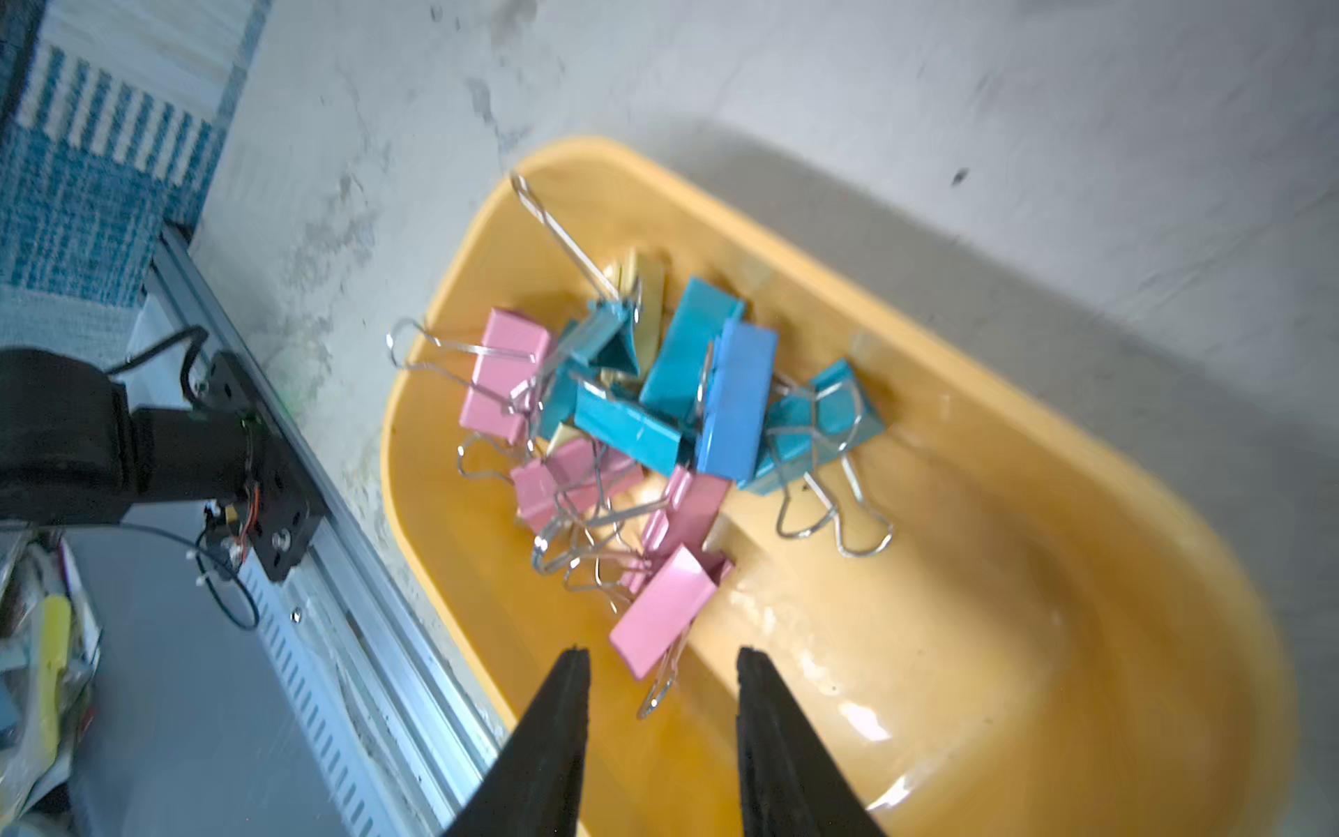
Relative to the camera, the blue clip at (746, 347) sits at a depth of 161 mm.
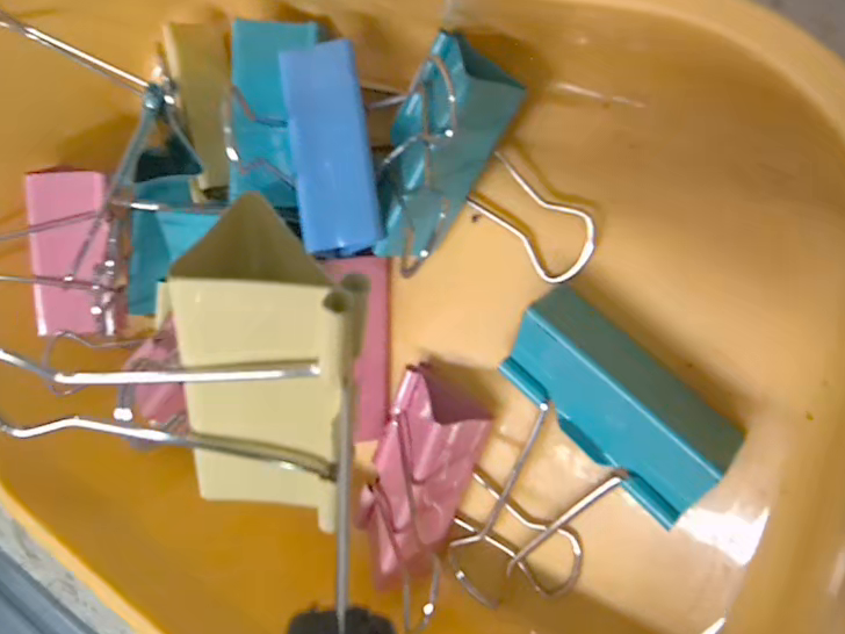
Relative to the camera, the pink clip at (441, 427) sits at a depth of 200 mm.
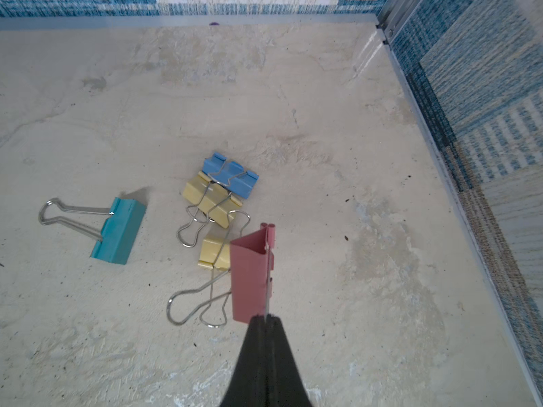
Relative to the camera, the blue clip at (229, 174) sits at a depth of 222 mm.
